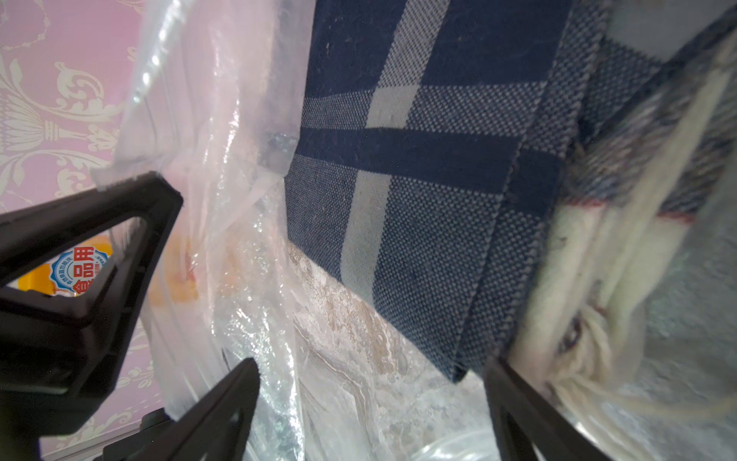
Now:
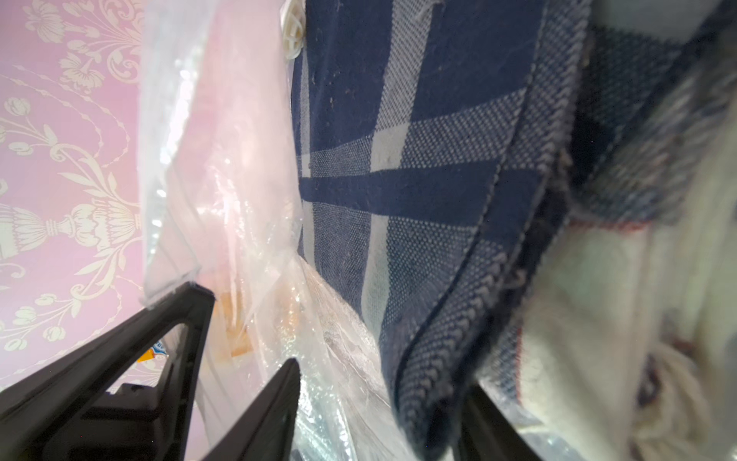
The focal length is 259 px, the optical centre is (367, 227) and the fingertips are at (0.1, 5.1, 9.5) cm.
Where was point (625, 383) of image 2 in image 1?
[555, 330]
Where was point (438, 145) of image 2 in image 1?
[450, 112]
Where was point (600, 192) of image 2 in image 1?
[571, 175]
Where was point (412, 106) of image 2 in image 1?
[424, 69]
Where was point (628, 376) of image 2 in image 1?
[559, 325]
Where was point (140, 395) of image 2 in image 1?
[61, 300]
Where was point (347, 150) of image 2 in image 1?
[339, 102]
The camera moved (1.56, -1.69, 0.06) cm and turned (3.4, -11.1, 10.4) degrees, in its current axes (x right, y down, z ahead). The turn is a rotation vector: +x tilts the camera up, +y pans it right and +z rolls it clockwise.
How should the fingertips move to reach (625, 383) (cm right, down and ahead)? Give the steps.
Match in image 1: (555, 330)
Lens distortion: small
With the camera's turn undone = (555, 330) rotated by (-3.4, 11.1, -10.4) degrees = (674, 322)
Disparity in y = 322 − 383 = -61 px
Pixels from centre = 322 − 227 = 95 px
Depth = (focal length × move down − pixels from centre × move ahead) / disparity = (259 × (-1.69) − 95 × 0.06) / (-61) = (-437.71 − 5.7) / (-61) = -443.41 / (-61) = 7.3 cm
Right of the camera ≈ 7.3 cm
Down from the camera ≈ 4.1 cm
Offset = (right, down, depth) − fingertips = (7.3, 4.1, 7.3) − (0.1, 5.1, 9.5) = (7.2, -1.0, -2.2) cm
Between the fingers? no
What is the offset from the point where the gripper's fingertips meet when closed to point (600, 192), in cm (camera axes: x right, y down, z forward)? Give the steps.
Match in image 1: (571, 175)
Lens distortion: small
With the camera's turn undone = (571, 175) rotated by (-3.4, 11.1, -10.4) degrees = (648, 135)
Disparity in y = 135 − 192 = -57 px
Pixels from centre = 135 − 227 = -92 px
Depth = (focal length × move down − pixels from centre × move ahead) / disparity = (259 × (-1.69) − (-92) × 0.06) / (-57) = (-437.71 − (-5.52)) / (-57) = -432.19 / (-57) = 7.6 cm
Right of the camera = (x − centre x) × depth / focal length = (600 − 367) × 7.6 / 259 = 6.8 cm
Down from the camera = (y − centre y) × depth / focal length = (192 − 227) × 7.6 / 259 = -1.0 cm
Offset = (right, down, depth) − fingertips = (6.8, -1.0, 7.6) − (0.1, 5.1, 9.5) = (6.7, -6.1, -1.9) cm
Between the fingers? no
